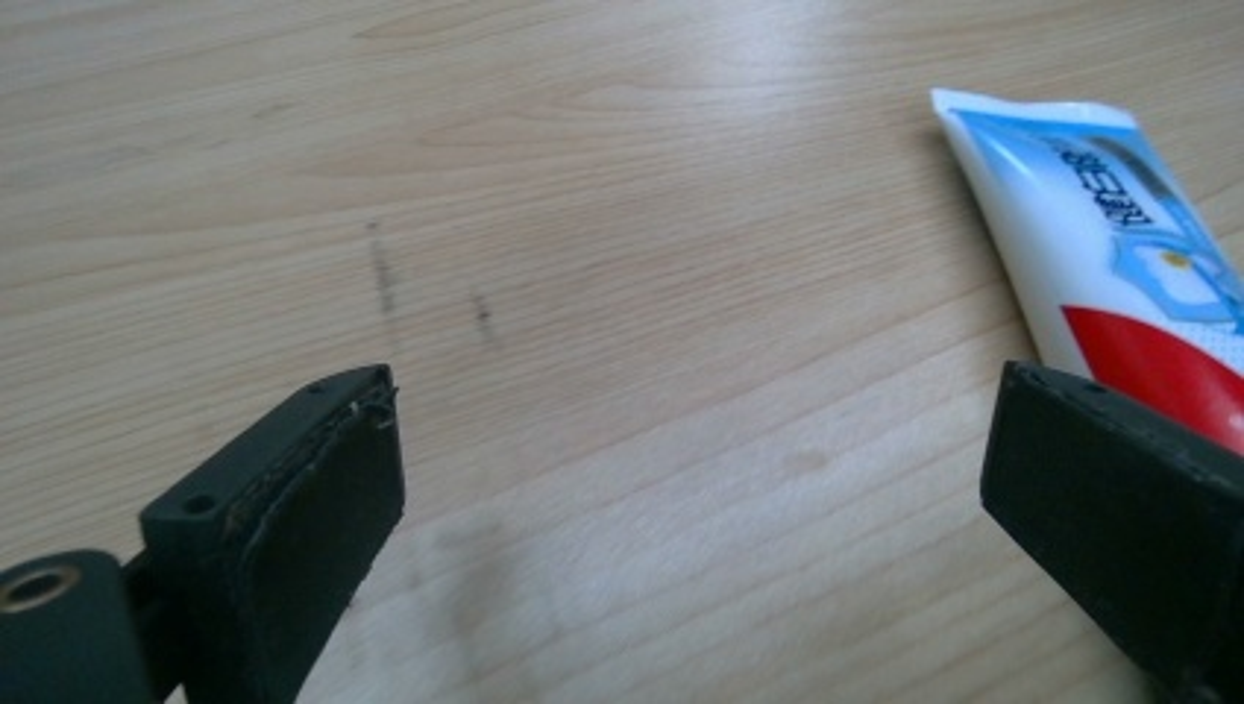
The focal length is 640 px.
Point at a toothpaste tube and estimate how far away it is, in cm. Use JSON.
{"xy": [1125, 283], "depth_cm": 12.3}
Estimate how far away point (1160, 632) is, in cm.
6.7
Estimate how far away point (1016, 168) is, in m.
0.149
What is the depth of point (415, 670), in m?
0.113
